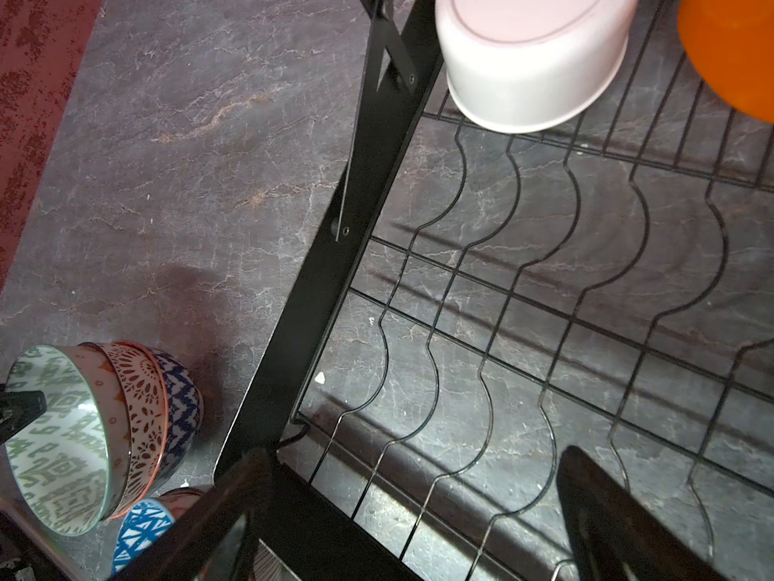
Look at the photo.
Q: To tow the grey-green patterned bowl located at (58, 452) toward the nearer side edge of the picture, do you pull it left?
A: yes
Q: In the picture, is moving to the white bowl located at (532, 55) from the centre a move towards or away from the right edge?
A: towards
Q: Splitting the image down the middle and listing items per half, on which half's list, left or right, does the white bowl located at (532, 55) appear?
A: right
